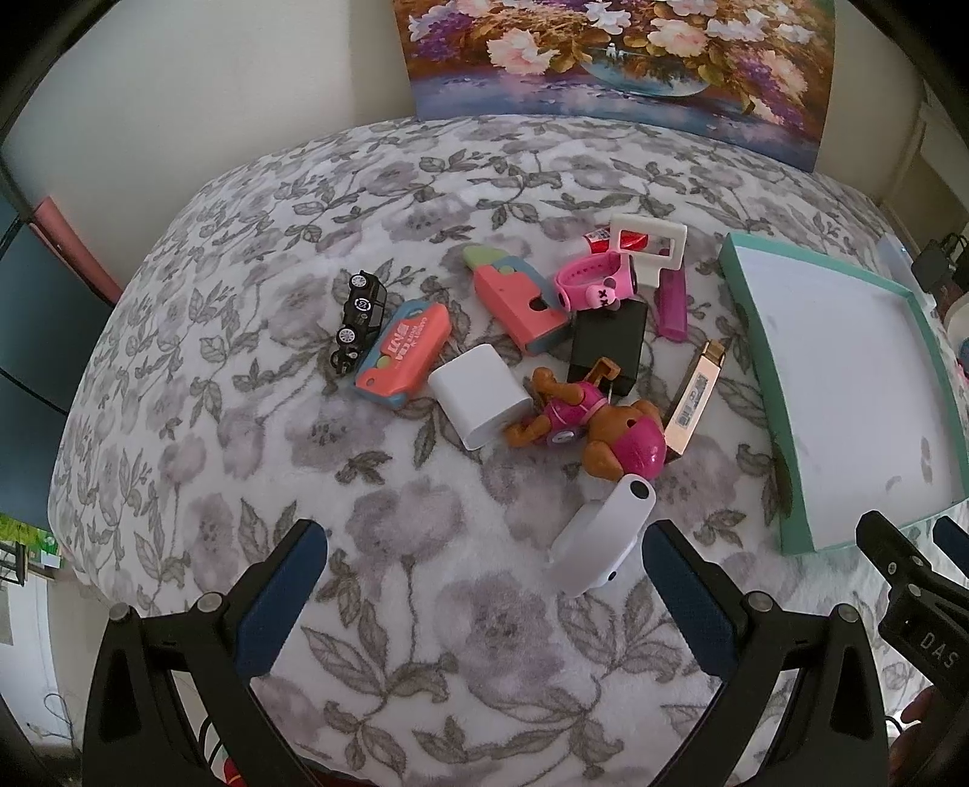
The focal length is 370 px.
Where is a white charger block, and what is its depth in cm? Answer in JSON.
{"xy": [479, 395], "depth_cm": 19.1}
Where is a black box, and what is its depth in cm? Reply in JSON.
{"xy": [604, 334], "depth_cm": 19.5}
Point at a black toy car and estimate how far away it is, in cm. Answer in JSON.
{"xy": [364, 304], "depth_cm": 22.7}
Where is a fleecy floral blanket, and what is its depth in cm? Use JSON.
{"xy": [432, 660], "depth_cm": 16.3}
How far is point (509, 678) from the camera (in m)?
0.154
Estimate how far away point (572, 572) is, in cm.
14.1
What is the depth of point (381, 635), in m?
0.170
